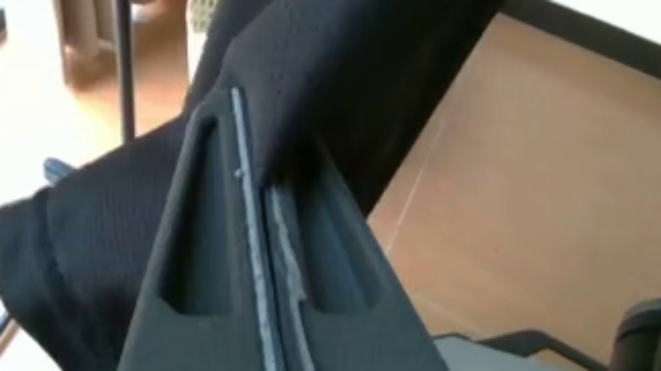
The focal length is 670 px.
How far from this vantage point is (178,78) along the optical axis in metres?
1.481

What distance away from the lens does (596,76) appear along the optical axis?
5.690 ft

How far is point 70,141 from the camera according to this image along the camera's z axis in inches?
53.47

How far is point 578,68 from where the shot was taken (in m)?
1.740

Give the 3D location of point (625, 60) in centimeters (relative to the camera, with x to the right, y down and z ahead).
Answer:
(70.9, -31.4, 176.8)

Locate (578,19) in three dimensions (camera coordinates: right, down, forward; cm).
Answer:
(59.4, -41.3, 173.8)

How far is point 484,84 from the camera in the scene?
65.22 inches

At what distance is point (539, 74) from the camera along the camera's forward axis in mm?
1704

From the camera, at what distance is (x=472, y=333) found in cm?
131.1

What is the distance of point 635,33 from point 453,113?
1.651 ft

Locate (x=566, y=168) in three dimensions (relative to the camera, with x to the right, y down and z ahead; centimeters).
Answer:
(50.1, -4.2, 156.6)

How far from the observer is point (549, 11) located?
1751 millimetres

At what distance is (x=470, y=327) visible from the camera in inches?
51.86
